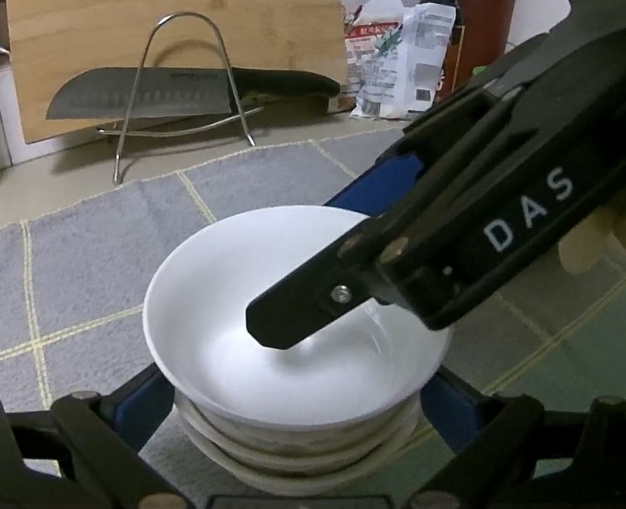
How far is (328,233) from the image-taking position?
0.19 meters

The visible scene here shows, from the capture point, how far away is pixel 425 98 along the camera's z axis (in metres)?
0.54

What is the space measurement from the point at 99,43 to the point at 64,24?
3.8cm

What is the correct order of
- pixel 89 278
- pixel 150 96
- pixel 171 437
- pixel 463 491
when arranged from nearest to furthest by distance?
1. pixel 463 491
2. pixel 171 437
3. pixel 89 278
4. pixel 150 96

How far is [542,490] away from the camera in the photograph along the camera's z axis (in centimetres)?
5.8

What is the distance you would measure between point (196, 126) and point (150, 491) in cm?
43.4

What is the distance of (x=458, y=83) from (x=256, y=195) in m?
0.35

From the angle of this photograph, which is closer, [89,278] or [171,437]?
[171,437]

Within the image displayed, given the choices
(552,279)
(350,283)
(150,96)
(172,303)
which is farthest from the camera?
(150,96)

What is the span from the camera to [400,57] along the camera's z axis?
51.6cm

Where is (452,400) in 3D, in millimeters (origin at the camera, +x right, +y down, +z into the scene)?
(36, 37, 113)

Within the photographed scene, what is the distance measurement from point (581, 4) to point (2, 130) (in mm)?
499

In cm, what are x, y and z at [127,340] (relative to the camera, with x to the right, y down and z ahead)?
(-11.1, 5.2, 26.1)

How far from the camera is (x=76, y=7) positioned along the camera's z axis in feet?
1.08

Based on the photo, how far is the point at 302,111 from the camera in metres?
0.56

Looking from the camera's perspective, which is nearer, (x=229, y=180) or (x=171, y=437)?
(x=171, y=437)

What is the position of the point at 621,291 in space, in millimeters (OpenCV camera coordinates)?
(262, 30, 331)

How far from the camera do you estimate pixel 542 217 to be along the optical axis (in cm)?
7.8

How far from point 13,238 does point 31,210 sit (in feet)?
0.15

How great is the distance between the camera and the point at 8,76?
37.0 cm

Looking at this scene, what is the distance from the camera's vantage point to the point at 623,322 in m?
0.30

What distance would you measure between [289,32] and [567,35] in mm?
381

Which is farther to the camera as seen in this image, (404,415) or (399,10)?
(399,10)
